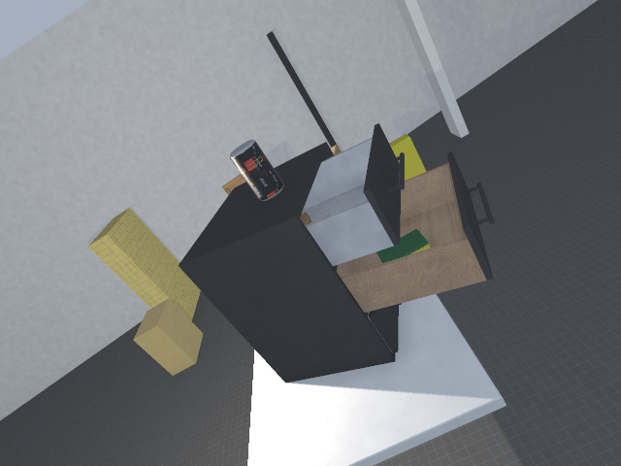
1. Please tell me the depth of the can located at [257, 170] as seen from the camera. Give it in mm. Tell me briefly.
The z-distance from the camera to the can located at [257, 170] is 817 mm.
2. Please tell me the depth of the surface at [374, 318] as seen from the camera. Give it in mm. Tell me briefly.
The z-distance from the camera to the surface at [374, 318] is 829 mm.
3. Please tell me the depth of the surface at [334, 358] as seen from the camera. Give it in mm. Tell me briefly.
The z-distance from the camera to the surface at [334, 358] is 909 mm.
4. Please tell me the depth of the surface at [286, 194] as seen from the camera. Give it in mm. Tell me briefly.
The z-distance from the camera to the surface at [286, 194] is 816 mm.
